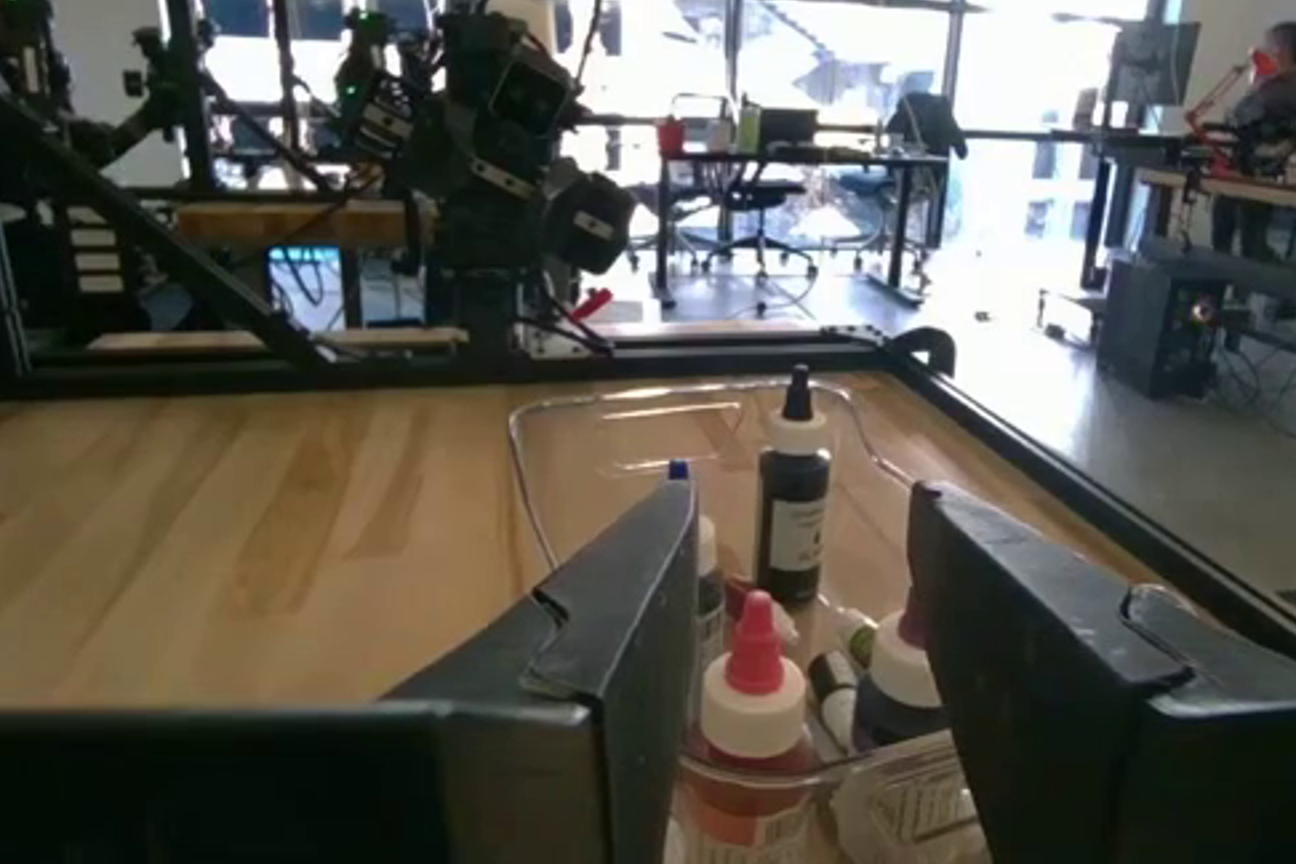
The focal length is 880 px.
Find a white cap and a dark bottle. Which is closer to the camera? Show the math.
White cap: at (900, 673), depth ≈ 24.4 cm
Dark bottle: at (793, 473), depth ≈ 41.3 cm
Depths: 24.4 < 41.3
Closer: white cap
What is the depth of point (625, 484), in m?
0.563
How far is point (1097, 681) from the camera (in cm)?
6.4
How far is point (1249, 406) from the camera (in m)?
3.308
